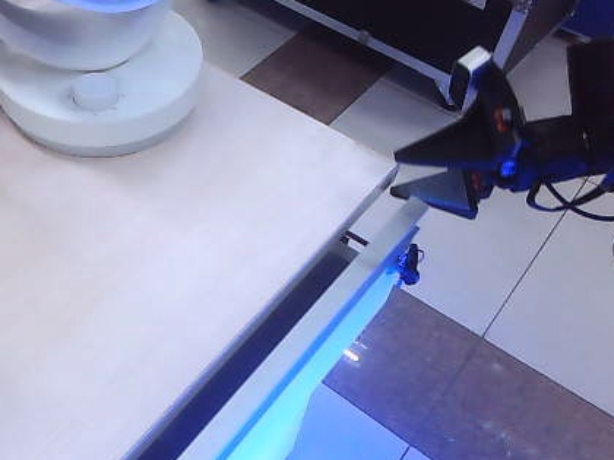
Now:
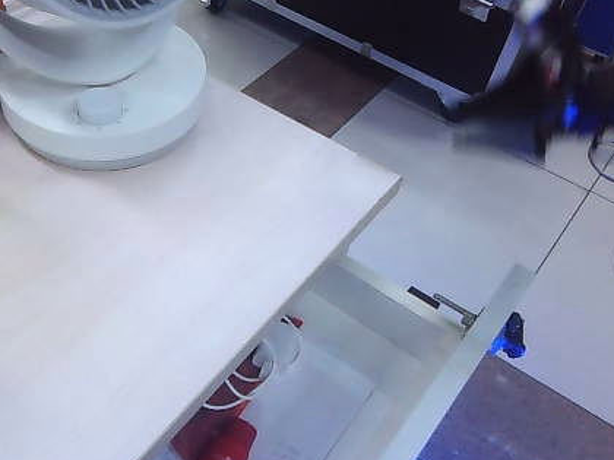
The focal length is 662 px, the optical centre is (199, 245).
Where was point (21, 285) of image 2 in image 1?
[17, 272]
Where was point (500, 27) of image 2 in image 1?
[498, 14]
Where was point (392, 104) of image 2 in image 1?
[390, 92]
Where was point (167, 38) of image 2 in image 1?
[164, 24]
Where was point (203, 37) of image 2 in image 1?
[201, 24]
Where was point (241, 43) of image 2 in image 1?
[239, 30]
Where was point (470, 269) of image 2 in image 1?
[466, 258]
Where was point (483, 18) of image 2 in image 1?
[481, 6]
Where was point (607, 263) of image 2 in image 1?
[604, 254]
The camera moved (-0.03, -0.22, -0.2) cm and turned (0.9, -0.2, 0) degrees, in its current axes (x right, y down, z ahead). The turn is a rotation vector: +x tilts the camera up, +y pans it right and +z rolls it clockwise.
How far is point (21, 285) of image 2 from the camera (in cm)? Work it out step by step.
Match in image 1: (17, 272)
Lens distortion: small
Corrected for the turn = (17, 272) rotated by (-0.9, 0.2, 0) degrees = (19, 282)
Parallax in y = 282 - 285 = -3 px, too small to triangulate
Estimated depth ≈ 54.6 cm
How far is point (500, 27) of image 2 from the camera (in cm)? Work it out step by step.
Match in image 1: (498, 14)
Lens distortion: small
Corrected for the turn = (498, 14) rotated by (-0.9, 0.2, 0) degrees = (499, 25)
Parallax in y = 25 - 27 = -2 px, too small to triangulate
Estimated depth ≈ 158.4 cm
